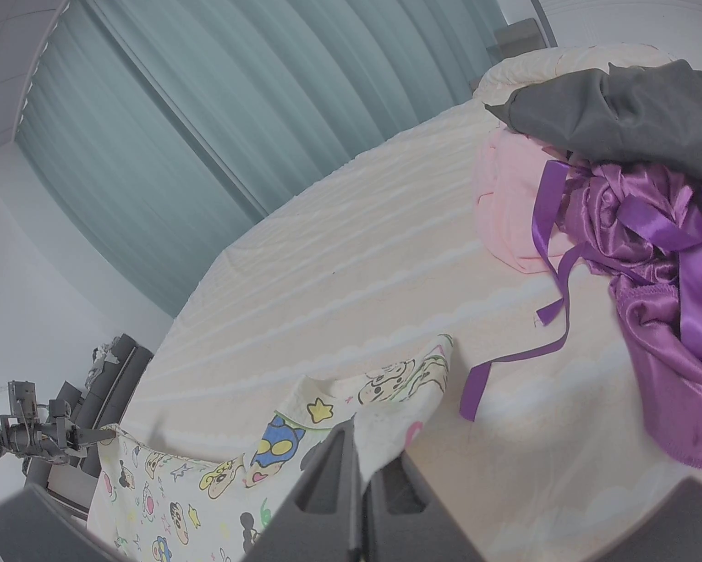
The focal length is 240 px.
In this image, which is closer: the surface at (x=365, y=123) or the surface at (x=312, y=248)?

The surface at (x=312, y=248).

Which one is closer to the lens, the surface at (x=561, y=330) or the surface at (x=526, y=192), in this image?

The surface at (x=561, y=330).

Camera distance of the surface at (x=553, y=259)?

Around 14.4 centimetres.

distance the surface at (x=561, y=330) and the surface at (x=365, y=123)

Around 126.1 centimetres.

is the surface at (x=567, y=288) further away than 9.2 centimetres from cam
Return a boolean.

True

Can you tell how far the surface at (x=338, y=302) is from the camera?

Around 28.5 centimetres.

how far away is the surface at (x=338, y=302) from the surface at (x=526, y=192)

Around 22.5 centimetres.

